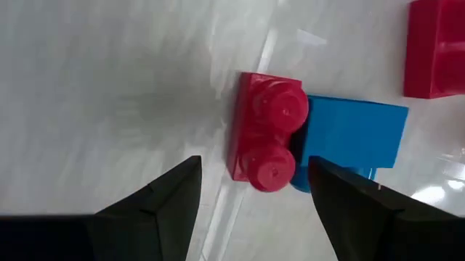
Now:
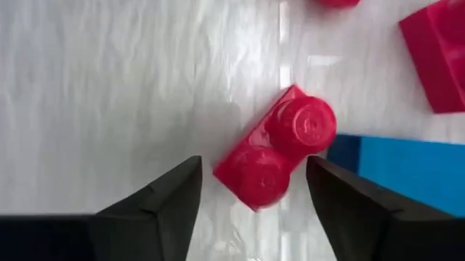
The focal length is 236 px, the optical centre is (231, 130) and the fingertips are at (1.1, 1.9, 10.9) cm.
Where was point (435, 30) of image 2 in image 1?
[438, 22]
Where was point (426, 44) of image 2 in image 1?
[424, 33]
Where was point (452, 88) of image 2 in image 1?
[427, 79]
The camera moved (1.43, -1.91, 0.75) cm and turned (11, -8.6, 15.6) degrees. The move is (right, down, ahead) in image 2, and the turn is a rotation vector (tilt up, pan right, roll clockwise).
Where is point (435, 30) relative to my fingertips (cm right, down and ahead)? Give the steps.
In image 1: (438, 22)
Lens distortion: small
Corrected for the turn = (438, 22) rotated by (-11, 8.6, -15.6) degrees = (450, 4)
Shift in y = 4 - 30 = -26 px
Pixels from centre = 4 - 130 = -126 px
Depth = (focal length × move down - pixels from centre × move ahead) / shift = (236 × (-1.91) - (-126) × 0.75) / (-26) = (-450.76 - (-94.5)) / (-26) = -356.26 / (-26) = 13.7 cm
Right of the camera ≈ 12.0 cm
Down from the camera ≈ -5.9 cm
Offset = (right, down, depth) - fingertips = (12.0, -5.9, 13.7) - (1.1, 1.9, 10.9) = (10.9, -7.8, 2.8) cm
Would closing now pinch that exact spot? no
